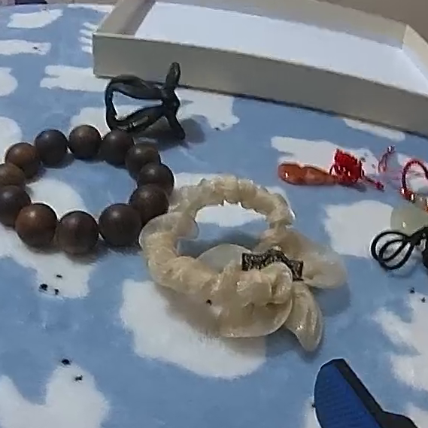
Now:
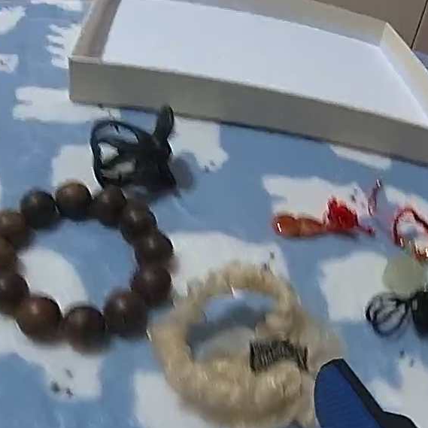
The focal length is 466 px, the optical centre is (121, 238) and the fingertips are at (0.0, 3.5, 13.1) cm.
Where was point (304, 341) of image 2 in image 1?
[300, 258]
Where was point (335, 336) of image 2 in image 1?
[335, 261]
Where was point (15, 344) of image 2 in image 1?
[11, 249]
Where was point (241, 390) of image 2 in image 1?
[224, 279]
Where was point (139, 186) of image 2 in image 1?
[149, 138]
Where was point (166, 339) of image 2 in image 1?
[155, 240]
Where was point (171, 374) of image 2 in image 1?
[155, 268]
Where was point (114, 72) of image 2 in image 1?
[134, 45]
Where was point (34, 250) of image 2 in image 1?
[43, 179]
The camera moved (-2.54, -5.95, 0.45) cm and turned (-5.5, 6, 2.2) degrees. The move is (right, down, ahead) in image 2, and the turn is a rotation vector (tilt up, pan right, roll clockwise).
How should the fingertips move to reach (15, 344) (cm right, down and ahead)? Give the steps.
Match in image 1: (11, 249)
Lens distortion: small
Corrected for the turn = (11, 249) rotated by (5.5, -6, -2.2) degrees = (-43, 209)
Shift in y = 209 - 344 = -135 px
Pixels from centre = 209 - 238 = -29 px
Depth = (focal length * move down - pixels from centre * move ahead) / shift = (466 * (-5.95) - (-29) * 0.45) / (-135) = (-2772.7 - (-13.05)) / (-135) = -2759.65 / (-135) = 20.4 cm
Right of the camera: about -4.8 cm
Down from the camera: about 4.8 cm
Offset = (right, down, depth) - fingertips = (-4.8, 4.8, 20.4) - (0.0, 3.5, 13.1) = (-4.8, 1.3, 7.3) cm
Would closing now pinch that exact spot? no
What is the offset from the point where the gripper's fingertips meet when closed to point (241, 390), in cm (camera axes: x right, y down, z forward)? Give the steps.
Match in image 1: (224, 279)
Lens distortion: large, but it has little effect on this depth
Corrected for the turn = (224, 279) rotated by (5.5, -6, -2.2) degrees = (174, 231)
Shift in y = 231 - 390 = -159 px
Pixels from centre = 231 - 238 = -7 px
Depth = (focal length * move down - pixels from centre * move ahead) / shift = (466 * (-5.95) - (-7) * 0.45) / (-159) = (-2772.7 - (-3.15)) / (-159) = -2769.55 / (-159) = 17.4 cm
Right of the camera: about 4.8 cm
Down from the camera: about 6.1 cm
Offset = (right, down, depth) - fingertips = (4.8, 6.1, 17.4) - (0.0, 3.5, 13.1) = (4.8, 2.6, 4.3) cm
Would closing now pinch that exact spot? no
